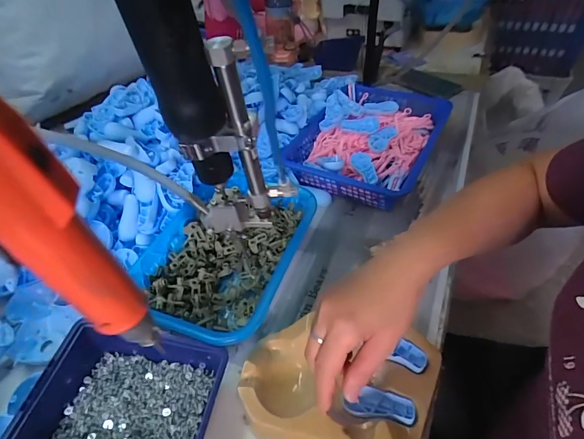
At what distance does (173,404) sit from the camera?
378mm

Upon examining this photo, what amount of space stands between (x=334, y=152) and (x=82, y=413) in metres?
0.507

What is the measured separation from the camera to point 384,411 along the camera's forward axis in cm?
35.6

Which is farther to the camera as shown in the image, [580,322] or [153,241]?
[153,241]

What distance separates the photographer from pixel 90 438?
34.8 cm

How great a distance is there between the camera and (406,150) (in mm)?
651

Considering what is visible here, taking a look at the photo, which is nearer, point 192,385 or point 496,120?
point 192,385

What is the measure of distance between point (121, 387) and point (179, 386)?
58 mm

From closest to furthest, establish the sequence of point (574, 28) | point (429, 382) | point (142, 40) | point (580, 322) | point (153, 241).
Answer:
1. point (142, 40)
2. point (580, 322)
3. point (429, 382)
4. point (153, 241)
5. point (574, 28)

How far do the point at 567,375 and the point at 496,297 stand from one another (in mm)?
1091

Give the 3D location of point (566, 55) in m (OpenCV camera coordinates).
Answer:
(0.975, -0.583, 1.320)

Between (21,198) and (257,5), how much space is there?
1.028 meters

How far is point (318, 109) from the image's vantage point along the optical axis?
2.332 feet

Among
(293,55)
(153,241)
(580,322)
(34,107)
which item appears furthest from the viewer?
(293,55)

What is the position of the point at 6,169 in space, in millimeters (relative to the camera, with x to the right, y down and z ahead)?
(-110, -19, 143)

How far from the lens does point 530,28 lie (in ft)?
4.406

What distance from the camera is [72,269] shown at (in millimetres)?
187

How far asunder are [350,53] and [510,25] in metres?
0.805

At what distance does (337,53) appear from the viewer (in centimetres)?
98.8

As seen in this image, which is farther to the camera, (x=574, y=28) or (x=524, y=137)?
(x=574, y=28)

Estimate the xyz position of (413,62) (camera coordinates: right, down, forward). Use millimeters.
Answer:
(299, -388, 918)

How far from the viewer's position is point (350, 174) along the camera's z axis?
642 mm

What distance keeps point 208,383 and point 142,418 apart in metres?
0.069
